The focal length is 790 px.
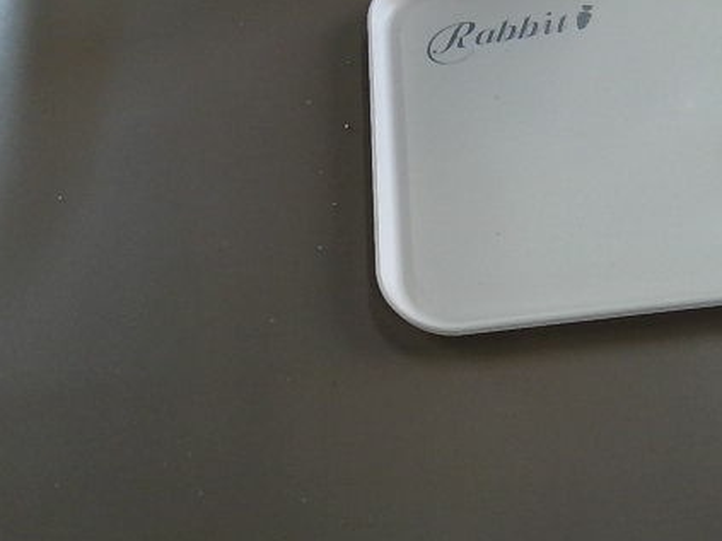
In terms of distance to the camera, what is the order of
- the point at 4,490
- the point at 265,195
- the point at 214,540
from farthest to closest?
the point at 265,195, the point at 4,490, the point at 214,540

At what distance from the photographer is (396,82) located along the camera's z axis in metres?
0.413

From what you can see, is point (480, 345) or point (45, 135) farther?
point (45, 135)

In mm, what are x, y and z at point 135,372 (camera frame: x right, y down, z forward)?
(-103, 47, 365)

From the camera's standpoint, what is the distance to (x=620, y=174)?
360 millimetres

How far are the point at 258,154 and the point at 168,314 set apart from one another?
9.6cm

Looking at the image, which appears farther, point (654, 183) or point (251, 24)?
point (251, 24)

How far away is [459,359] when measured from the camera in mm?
335

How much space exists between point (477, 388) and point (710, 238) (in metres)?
0.121

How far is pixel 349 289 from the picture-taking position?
36.3 cm

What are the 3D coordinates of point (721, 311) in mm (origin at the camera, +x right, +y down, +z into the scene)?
(149, 17, 320)

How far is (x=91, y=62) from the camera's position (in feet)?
1.546

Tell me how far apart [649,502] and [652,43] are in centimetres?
22.8

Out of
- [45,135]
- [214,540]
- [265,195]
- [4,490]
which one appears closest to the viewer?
[214,540]

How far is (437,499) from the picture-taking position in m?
0.309

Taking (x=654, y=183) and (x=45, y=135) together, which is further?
(x=45, y=135)

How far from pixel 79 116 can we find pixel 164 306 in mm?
141

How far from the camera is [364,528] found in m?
0.310

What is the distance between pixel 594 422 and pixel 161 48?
1.051ft

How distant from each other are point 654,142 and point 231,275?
0.686 ft

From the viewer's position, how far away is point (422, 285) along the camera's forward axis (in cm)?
35.5

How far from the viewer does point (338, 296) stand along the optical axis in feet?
1.189

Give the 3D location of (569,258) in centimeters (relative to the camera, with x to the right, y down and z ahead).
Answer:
(9.2, -0.5, 34.5)
